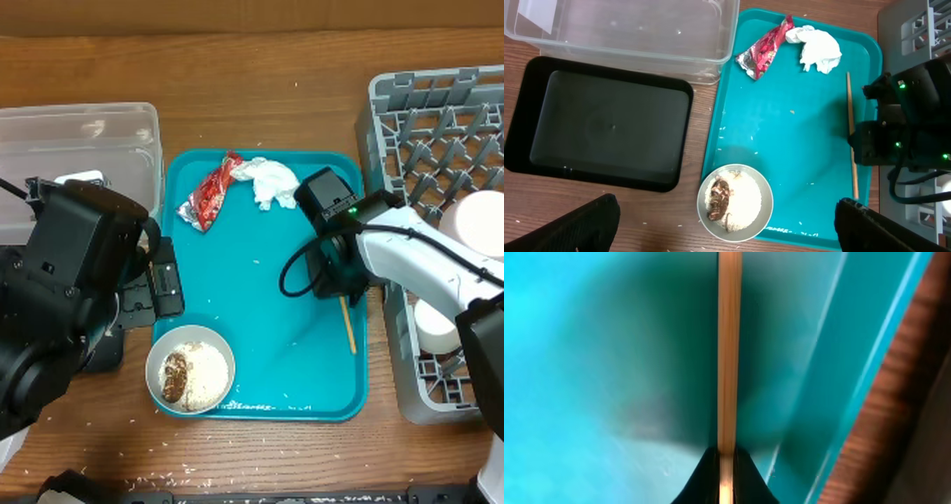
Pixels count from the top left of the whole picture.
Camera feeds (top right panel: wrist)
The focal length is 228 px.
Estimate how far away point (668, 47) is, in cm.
41.7
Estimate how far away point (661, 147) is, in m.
0.40
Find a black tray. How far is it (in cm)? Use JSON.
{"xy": [609, 123], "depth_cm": 39.2}
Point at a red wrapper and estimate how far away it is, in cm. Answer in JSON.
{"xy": [763, 48], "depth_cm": 41.1}
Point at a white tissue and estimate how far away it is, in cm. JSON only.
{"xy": [819, 47], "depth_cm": 40.5}
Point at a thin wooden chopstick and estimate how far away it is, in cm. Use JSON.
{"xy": [849, 112], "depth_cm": 43.7}
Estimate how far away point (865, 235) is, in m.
0.08
